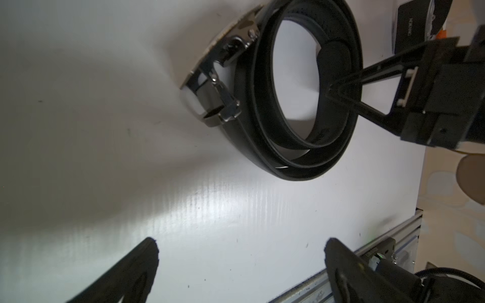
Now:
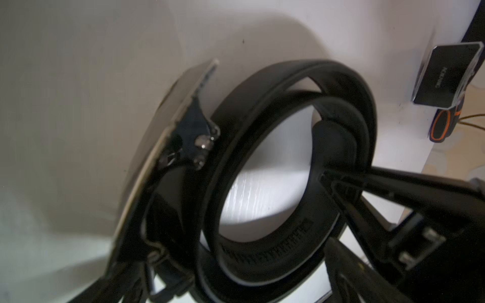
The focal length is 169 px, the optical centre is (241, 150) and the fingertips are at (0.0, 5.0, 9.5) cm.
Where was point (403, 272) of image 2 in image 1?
[402, 110]
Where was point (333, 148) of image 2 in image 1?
[333, 64]
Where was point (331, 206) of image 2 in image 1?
[341, 109]
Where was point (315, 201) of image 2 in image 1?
[327, 112]
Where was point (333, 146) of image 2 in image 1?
[334, 62]
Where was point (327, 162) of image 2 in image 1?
[331, 78]
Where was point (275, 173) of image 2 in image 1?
[293, 88]
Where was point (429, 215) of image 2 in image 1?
[404, 60]
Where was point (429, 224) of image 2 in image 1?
[406, 68]
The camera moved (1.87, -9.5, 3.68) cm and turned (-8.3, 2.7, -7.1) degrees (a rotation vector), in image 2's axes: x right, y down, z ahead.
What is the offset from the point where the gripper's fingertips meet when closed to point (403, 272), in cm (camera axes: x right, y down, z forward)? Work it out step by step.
Same point in image 1: (402, 110)
Lens distortion: small
With the camera's turn undone = (402, 110) rotated by (8.3, -2.7, 7.1) degrees = (398, 106)
Disparity in y = 106 - 272 = -166 px
Pixels from centre = 106 - 150 = -44 px
Depth = (focal length · move down - pixels from centre · move ahead) / disparity = (169 · (-9.5) - (-44) · 3.68) / (-166) = (-1605.5 - (-161.92)) / (-166) = -1443.58 / (-166) = 8.7 cm
Right of the camera ≈ 8.4 cm
Down from the camera ≈ 5.9 cm
From the fingertips = (right, down, depth) - fingertips = (8.4, 5.9, 8.7) - (0.0, 5.0, 9.5) = (8.4, 0.9, -0.8) cm
Would closing now pinch that exact spot? no
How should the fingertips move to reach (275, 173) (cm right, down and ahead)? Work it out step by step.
Same point in image 1: (293, 88)
Lens distortion: small, but non-square pixels can throw off triangulation
Depth ≈ 13.2 cm
Right of the camera ≈ 2.7 cm
Down from the camera ≈ 1.6 cm
From the fingertips = (right, down, depth) - fingertips = (2.7, 1.6, 13.2) - (0.0, 5.0, 9.5) = (2.7, -3.4, 3.7) cm
Would closing now pinch that exact spot? no
